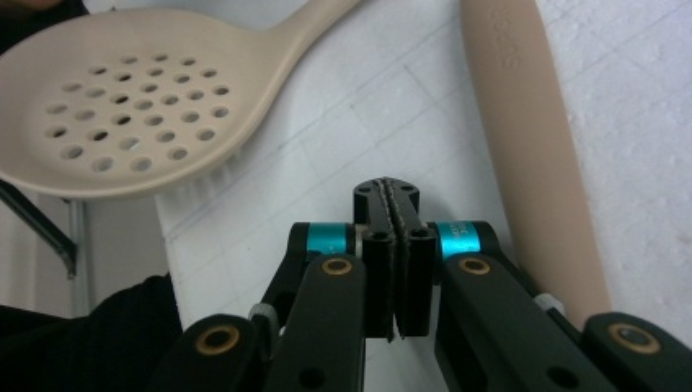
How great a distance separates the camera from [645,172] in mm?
89

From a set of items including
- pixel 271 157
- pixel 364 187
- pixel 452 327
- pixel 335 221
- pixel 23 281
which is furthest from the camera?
pixel 23 281

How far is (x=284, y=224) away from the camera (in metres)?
0.129

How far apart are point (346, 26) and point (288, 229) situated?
0.087 m

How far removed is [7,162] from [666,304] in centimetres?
18.7

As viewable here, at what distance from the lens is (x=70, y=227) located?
3.827ft

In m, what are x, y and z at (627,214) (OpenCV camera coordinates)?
(0.070, 0.005, 0.087)

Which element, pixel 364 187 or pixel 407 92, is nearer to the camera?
pixel 364 187

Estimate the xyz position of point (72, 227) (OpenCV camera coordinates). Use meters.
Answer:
(-0.906, 0.108, 1.166)

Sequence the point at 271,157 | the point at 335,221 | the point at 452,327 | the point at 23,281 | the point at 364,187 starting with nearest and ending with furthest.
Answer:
the point at 452,327, the point at 364,187, the point at 335,221, the point at 271,157, the point at 23,281

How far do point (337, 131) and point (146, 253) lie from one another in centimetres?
104.9

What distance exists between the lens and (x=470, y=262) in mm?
70

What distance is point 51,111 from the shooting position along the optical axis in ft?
0.447

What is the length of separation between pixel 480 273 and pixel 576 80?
7.3cm

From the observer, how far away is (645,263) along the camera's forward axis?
0.083 metres

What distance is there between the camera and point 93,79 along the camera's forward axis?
0.147 m

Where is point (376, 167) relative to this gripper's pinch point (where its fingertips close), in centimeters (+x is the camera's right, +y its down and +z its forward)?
(0.1, -1.6, 0.8)

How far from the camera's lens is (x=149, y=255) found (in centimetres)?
99.2

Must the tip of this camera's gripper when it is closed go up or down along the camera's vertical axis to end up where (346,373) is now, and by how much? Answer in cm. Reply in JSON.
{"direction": "down", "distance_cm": 1.7}

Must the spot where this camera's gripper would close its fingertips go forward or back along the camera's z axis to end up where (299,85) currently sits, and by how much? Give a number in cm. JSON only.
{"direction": "forward", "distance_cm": 3.5}

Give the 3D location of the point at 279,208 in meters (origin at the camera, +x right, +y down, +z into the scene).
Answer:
(-0.025, 0.005, 0.132)

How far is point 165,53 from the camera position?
162 millimetres

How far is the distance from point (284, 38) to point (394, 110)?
58 mm

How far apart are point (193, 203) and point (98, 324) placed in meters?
0.220

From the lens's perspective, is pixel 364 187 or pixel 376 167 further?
pixel 376 167

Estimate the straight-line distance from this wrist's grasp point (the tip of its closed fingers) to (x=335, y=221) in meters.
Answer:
0.015

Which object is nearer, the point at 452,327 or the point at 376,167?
the point at 452,327
